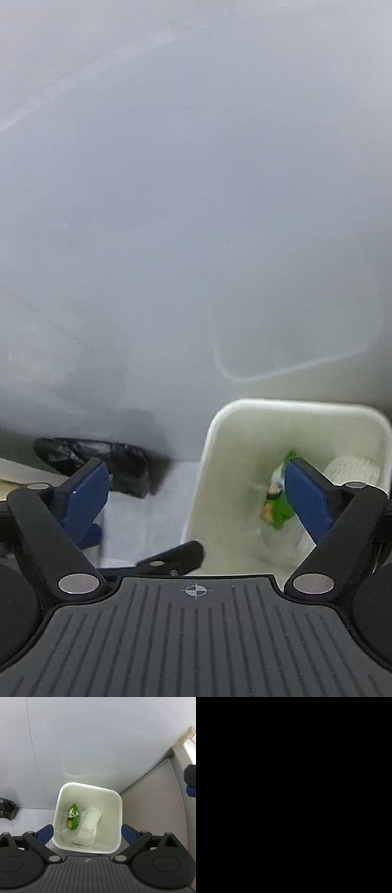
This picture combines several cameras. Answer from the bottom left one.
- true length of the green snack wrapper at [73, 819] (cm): 9.9
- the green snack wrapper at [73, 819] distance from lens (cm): 40.5
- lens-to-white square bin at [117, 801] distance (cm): 34.6
